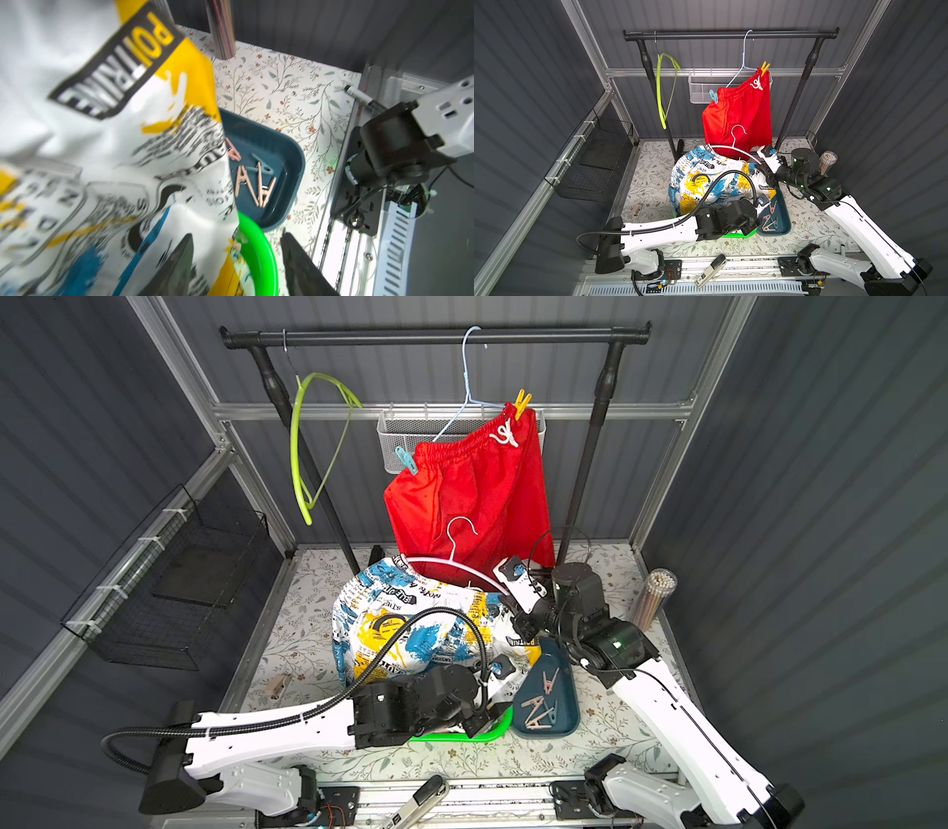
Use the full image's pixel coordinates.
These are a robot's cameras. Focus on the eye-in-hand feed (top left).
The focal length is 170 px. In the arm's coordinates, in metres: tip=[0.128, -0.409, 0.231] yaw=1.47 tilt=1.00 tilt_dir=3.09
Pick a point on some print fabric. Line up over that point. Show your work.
Print fabric: pixel (128, 154)
Where the gripper would land: (244, 247)
Error right in the picture ≈ -0.057 m
Error up in the picture ≈ 0.037 m
Picture right, in the arm's axes = (cos(yaw), sin(yaw)) = (cos(1.47), sin(1.47)) = (0.101, 0.995)
Picture up, in the arm's axes = (-sin(yaw), cos(yaw)) = (-0.995, 0.101)
Move = error right × picture right + error up × picture up = -0.057 × (0.101, 0.995) + 0.037 × (-0.995, 0.101) = (-0.043, -0.053) m
New position = tip + move = (0.128, -0.409) + (-0.043, -0.053) = (0.085, -0.462) m
Length of the move = √((-0.043)² + (-0.053)²) = 0.068 m
Lined up before the move (within 0.02 m)? 0.068 ≥ 0.02, so no
